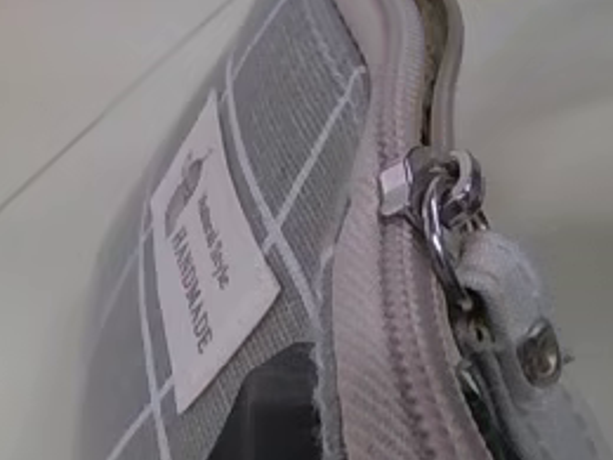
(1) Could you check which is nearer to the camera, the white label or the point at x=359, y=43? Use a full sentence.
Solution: Comparing the white label with the point at x=359, y=43, the nearer to the camera is the point at x=359, y=43.
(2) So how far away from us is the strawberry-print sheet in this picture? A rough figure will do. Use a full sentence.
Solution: The camera can't see the strawberry-print sheet from here.
